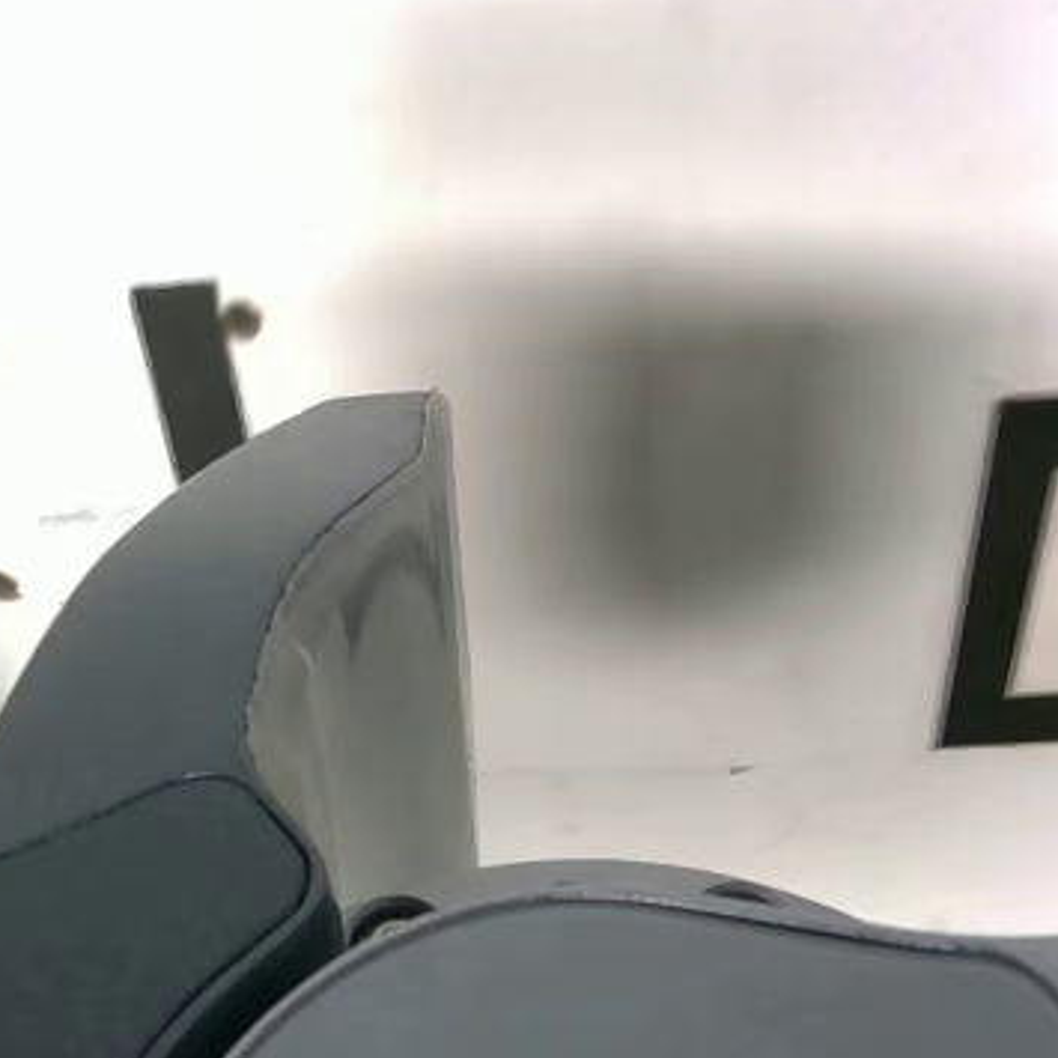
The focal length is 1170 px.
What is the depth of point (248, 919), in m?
0.065
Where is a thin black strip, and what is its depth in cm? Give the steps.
Position in the image: (183, 338)
Edge pixels: (152, 386), (231, 369)
Apparent span = sqrt((231 - 152)**2 + (386 - 369)**2) = 81 px
Real span ~ 1.9 cm
Distance from the camera = focal length * real span / apparent span = 1170 * 1.9 / 81 = 27.4 cm
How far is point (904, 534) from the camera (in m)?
0.281
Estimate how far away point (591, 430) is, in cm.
26.9
